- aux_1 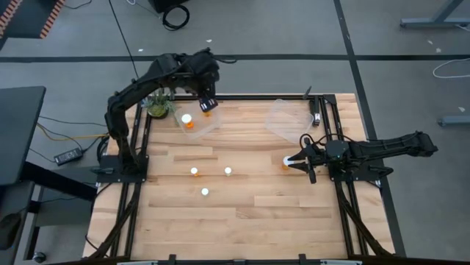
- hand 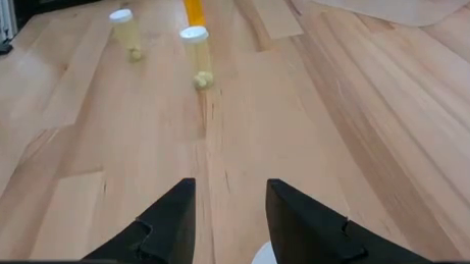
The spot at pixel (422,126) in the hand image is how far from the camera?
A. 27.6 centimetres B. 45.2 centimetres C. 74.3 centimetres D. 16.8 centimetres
A

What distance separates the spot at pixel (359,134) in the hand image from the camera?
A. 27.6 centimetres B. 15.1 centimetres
A

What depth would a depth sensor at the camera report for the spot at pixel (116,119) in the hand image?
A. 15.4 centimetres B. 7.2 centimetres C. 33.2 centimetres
C

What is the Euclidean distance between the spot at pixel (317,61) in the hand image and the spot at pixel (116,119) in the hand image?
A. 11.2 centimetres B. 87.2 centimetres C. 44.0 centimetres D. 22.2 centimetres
D

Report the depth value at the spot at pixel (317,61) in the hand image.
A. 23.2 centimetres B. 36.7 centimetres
B

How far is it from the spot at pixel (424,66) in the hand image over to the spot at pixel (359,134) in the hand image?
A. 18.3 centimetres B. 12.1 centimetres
B

